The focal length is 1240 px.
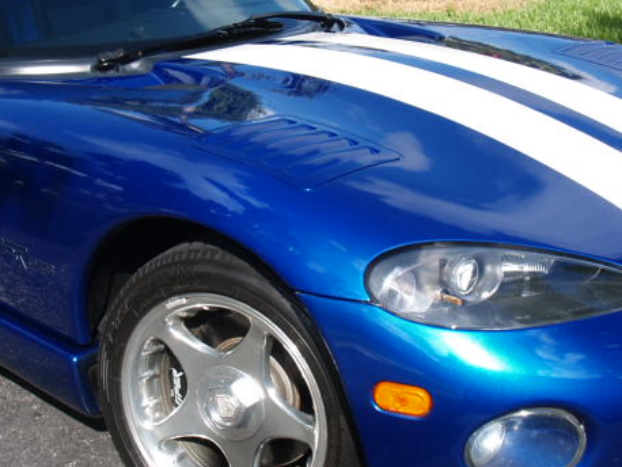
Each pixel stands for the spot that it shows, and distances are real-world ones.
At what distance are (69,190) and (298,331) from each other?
0.72m

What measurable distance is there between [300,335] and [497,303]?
392 millimetres

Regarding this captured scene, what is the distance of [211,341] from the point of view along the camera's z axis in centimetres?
279

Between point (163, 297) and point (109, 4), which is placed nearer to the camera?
point (163, 297)

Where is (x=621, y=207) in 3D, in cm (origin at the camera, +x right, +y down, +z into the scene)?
(67, -6, 270)

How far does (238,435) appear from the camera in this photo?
107 inches

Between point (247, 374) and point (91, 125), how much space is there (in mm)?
722

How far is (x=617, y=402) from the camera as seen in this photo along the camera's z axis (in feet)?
7.74

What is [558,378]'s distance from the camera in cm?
234

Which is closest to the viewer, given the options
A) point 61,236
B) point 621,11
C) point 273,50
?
point 61,236

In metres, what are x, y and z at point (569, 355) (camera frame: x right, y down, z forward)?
(0.48, 0.23, 2.35)

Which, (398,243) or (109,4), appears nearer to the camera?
(398,243)

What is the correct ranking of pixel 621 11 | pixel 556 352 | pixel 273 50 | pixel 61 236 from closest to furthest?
pixel 556 352 < pixel 61 236 < pixel 273 50 < pixel 621 11

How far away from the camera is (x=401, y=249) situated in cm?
243

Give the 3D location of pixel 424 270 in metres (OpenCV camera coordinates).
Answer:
(0.22, 0.07, 2.42)

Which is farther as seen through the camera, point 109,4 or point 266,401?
point 109,4

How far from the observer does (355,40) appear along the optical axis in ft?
12.3

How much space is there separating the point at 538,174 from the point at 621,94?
744 millimetres

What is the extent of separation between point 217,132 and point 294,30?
3.69 feet

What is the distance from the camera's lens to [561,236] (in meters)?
2.54

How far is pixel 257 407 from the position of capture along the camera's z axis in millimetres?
2661

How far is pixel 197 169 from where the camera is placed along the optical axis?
2665 mm

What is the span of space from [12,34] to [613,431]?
2.00 metres
